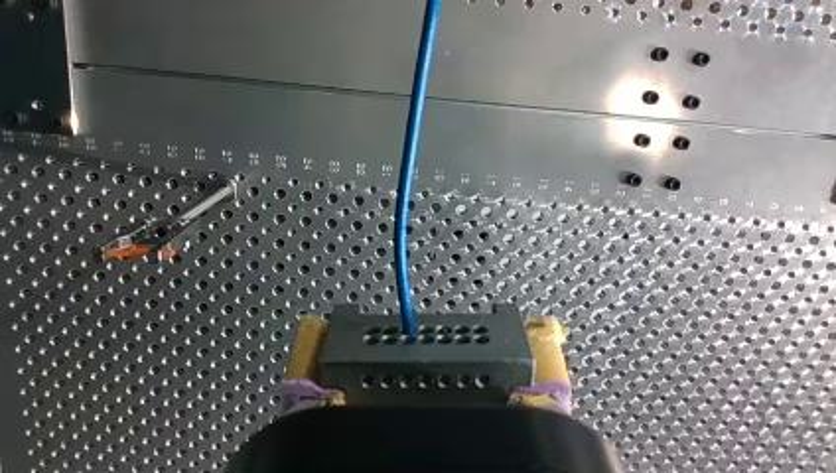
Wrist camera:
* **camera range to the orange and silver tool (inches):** 12
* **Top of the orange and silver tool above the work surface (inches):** 6
